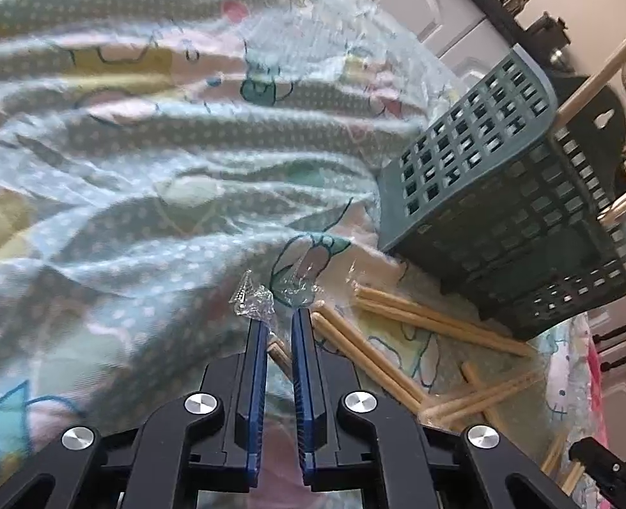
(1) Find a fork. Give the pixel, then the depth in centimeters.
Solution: I don't see a fork.
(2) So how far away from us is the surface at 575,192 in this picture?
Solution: 16.5 cm
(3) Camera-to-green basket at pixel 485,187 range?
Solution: 17.2 cm
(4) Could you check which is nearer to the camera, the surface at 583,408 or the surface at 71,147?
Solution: The surface at 71,147
